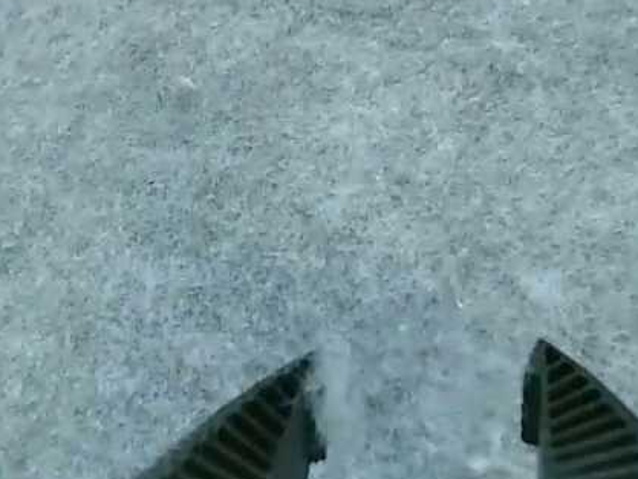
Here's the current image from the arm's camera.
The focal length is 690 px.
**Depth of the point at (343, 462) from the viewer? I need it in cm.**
About 15.5 cm.

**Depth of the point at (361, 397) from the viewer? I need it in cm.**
About 16.0 cm.

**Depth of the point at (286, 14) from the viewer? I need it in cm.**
About 20.9 cm.

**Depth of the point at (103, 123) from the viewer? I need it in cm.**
About 21.6 cm.

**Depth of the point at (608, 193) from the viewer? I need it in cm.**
About 16.0 cm.

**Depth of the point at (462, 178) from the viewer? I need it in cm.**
About 17.3 cm.

